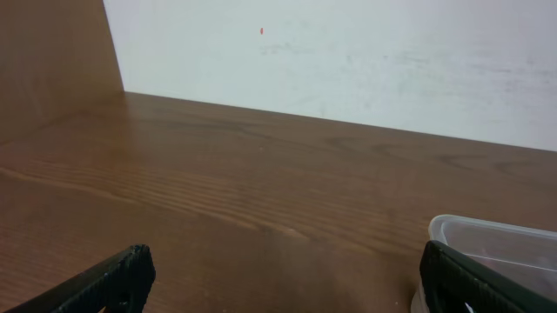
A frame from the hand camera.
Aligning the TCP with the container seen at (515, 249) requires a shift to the right.
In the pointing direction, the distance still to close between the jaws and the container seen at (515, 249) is 0.087 m.
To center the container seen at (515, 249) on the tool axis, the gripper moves 0.176 m right and 0.082 m down.
